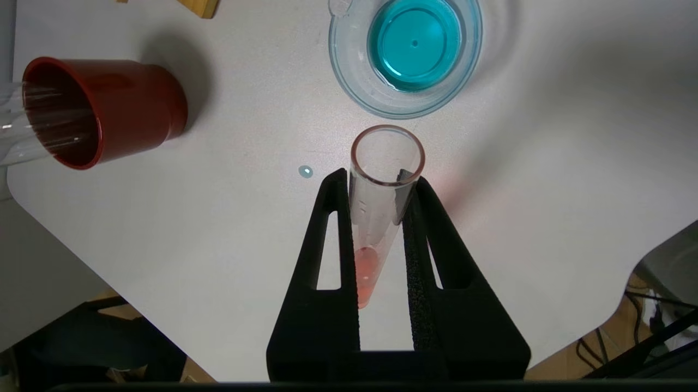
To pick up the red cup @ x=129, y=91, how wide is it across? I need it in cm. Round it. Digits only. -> 8
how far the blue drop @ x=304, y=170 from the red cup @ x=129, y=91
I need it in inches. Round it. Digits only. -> 6
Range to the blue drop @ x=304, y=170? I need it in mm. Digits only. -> 304
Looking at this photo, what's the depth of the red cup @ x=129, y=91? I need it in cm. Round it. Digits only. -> 27
